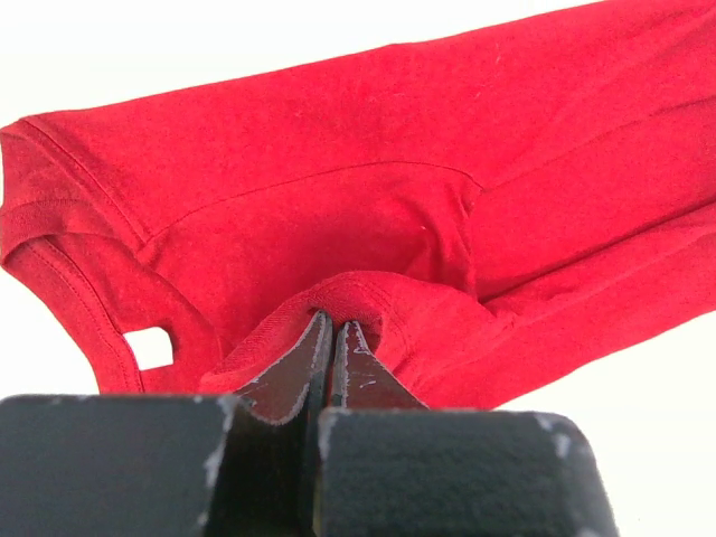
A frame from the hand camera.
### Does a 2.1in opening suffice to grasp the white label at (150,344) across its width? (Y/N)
Y

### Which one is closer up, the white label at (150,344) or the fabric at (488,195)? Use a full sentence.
Of the white label at (150,344) and the fabric at (488,195), the one in front from the camera's view is the white label.

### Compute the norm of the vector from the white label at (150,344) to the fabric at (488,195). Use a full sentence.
The straight-line distance between the white label at (150,344) and the fabric at (488,195) is 24.4cm.

